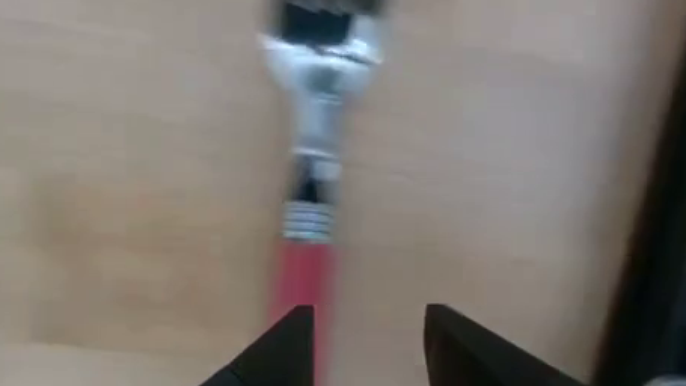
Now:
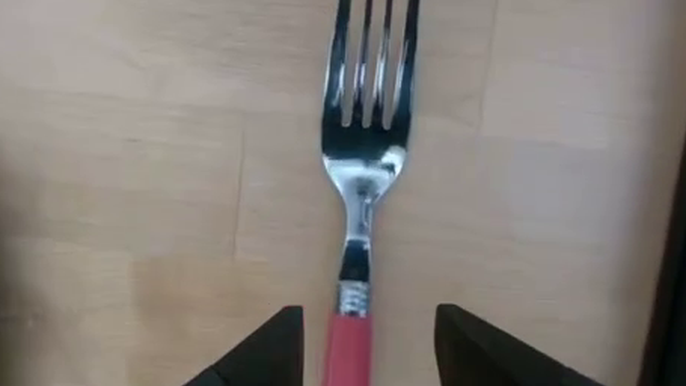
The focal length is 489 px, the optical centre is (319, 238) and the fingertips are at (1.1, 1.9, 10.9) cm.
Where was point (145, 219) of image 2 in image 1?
[32, 124]
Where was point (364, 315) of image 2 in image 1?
[320, 243]
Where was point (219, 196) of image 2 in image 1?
[130, 93]
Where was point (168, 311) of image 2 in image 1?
[68, 239]
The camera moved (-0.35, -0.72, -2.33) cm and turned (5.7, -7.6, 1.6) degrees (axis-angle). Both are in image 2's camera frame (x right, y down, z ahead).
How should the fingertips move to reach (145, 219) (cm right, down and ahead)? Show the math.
In image 1: (32, 124)
Lens distortion: small
Without the rotation = (32, 124) rotated by (-5.7, 7.6, -1.6) degrees = (115, 186)
Disparity in y = 186 - 219 = -33 px
Pixels from centre = 186 - 238 = -52 px
Depth = (focal length * move down - pixels from centre * move ahead) / disparity = (489 * (-0.72) - (-52) * (-2.33)) / (-33) = (-352.08 - 121.16) / (-33) = -473.24 / (-33) = 14.3 cm
Right of the camera = (x - centre x) * depth / focal length = (145 - 319) * 14.3 / 489 = -5.1 cm
Down from the camera = (y - centre y) * depth / focal length = (219 - 238) * 14.3 / 489 = -0.6 cm
Offset = (right, down, depth) - fingertips = (-5.1, -0.6, 14.3) - (1.1, 1.9, 10.9) = (-6.2, -2.5, 3.4) cm
Would closing now pinch that exact spot? no
